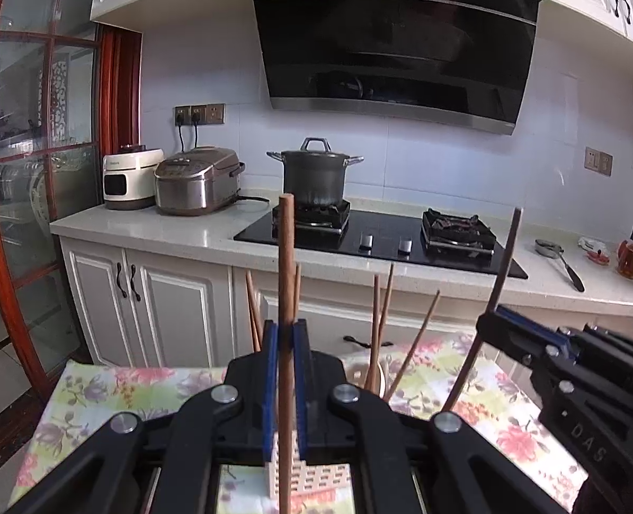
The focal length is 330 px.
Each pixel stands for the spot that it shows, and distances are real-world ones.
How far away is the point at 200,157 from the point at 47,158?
72.7 cm

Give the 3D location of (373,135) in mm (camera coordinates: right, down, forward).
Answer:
(223, -457, 1172)

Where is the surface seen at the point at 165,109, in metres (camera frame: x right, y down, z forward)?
(-0.688, -0.689, 1.290)

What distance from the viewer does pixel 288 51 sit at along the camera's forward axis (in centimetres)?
93.0

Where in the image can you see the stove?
[393,240]

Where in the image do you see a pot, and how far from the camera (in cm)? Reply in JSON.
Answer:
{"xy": [315, 171], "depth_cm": 90.7}

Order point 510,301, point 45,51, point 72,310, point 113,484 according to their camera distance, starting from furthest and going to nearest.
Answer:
point 72,310 > point 45,51 > point 510,301 > point 113,484

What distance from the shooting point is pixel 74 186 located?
1.179 meters

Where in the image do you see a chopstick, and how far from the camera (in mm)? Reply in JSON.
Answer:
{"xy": [286, 272], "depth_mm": 122}

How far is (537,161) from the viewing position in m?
1.057

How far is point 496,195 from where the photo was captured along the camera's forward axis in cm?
114.9

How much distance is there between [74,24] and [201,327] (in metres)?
1.430

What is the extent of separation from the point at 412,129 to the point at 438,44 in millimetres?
369

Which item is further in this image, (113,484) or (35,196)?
(35,196)

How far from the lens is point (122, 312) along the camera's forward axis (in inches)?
39.30

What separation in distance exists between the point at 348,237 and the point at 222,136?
0.765 m

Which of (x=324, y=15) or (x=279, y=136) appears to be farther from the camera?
(x=279, y=136)

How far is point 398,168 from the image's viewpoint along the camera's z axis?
3.930ft

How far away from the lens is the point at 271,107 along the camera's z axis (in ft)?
3.950

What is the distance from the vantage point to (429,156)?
3.795 feet

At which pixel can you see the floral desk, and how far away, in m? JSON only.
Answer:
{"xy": [118, 395], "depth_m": 0.415}
